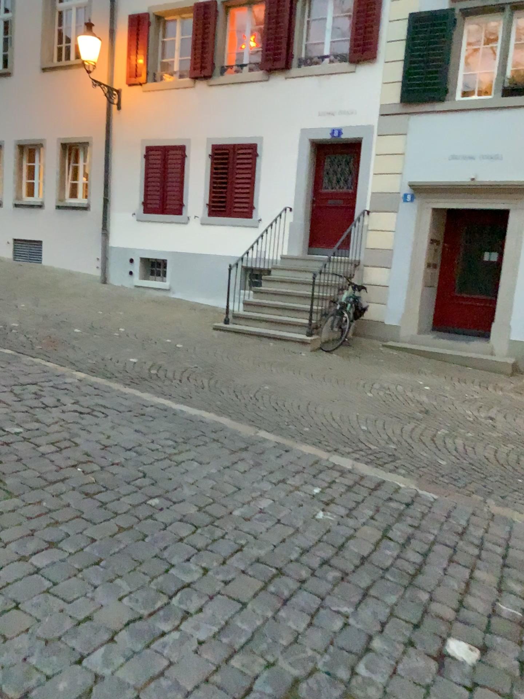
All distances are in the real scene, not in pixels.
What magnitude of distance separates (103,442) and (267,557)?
1637 mm

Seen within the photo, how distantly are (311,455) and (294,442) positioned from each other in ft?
0.94

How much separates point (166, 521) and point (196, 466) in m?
0.84

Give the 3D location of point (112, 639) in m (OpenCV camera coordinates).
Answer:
(-0.51, 1.01, 1.97)

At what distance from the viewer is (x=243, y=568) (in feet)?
8.46

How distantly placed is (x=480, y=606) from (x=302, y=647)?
98 centimetres

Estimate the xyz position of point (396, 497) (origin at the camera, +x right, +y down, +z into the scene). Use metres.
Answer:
(0.89, 1.02, 3.82)

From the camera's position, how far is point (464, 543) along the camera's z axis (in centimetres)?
327

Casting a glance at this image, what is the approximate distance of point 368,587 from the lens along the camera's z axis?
2.59 m

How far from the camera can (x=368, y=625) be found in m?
2.29

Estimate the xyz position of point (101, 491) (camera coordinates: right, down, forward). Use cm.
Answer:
(-86, 81, 312)

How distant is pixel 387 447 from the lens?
484 cm

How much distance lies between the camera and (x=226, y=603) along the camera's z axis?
228cm

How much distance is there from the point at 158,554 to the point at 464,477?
2.75 meters

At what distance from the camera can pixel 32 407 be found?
4.37 meters

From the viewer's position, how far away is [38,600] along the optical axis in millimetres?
2123

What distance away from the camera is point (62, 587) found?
223 centimetres
